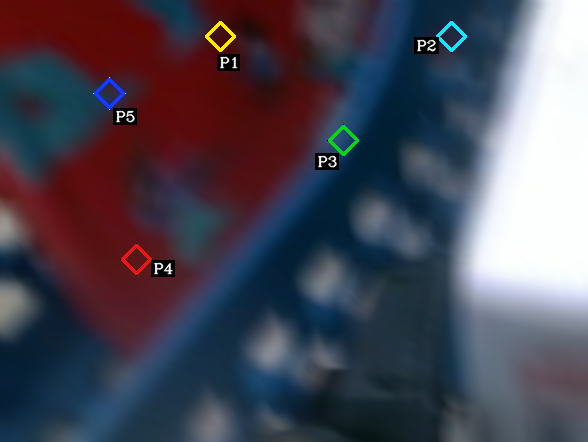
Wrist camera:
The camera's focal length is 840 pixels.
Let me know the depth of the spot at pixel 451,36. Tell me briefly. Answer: Roughly 159 mm.
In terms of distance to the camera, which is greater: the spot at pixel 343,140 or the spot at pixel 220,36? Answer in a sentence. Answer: My answer is the spot at pixel 220,36.
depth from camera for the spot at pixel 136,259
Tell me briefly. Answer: Approximately 195 mm.
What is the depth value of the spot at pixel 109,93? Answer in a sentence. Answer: It's 173 mm away.
